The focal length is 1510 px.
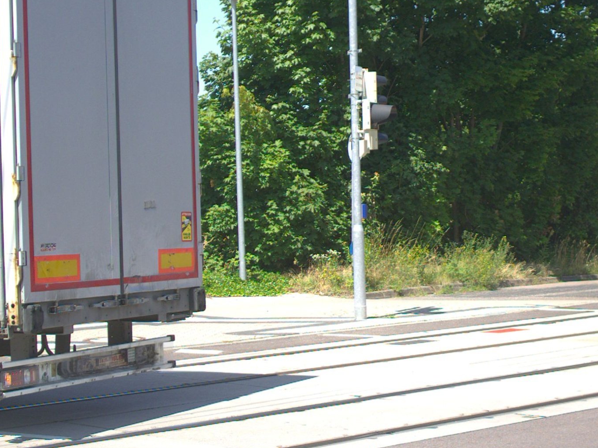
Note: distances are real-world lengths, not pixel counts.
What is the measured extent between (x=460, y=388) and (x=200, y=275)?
2.97 m

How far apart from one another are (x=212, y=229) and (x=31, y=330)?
5.68 feet

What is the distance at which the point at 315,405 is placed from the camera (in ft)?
42.0

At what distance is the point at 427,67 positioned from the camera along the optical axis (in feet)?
97.6

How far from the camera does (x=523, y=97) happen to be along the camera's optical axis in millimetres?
31714

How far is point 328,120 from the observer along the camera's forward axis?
29.0 m

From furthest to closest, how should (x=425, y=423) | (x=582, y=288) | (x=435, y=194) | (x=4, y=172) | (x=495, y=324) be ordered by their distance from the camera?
(x=435, y=194) > (x=582, y=288) > (x=495, y=324) > (x=425, y=423) > (x=4, y=172)

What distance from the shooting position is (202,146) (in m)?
12.1

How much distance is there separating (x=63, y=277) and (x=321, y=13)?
18546 mm

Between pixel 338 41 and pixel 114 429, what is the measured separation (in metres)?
17.5

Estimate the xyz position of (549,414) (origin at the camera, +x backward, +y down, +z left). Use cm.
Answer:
(-1185, 149, -197)

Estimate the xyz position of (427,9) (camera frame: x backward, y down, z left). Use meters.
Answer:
(-29.45, -4.17, -2.50)

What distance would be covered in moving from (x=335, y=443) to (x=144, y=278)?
1.94 m

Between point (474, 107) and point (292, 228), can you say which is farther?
point (474, 107)

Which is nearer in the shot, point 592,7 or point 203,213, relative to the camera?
point 203,213

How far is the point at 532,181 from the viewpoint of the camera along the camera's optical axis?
32.9 m

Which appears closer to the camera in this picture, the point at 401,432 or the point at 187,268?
the point at 401,432

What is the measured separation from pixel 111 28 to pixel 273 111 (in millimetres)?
17034

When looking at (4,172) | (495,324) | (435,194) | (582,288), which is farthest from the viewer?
(435,194)

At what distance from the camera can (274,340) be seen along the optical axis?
18310mm

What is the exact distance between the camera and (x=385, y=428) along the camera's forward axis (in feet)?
37.1

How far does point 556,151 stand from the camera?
3283cm

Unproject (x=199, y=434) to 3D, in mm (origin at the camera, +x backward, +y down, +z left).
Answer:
(-11268, 1563, 743)
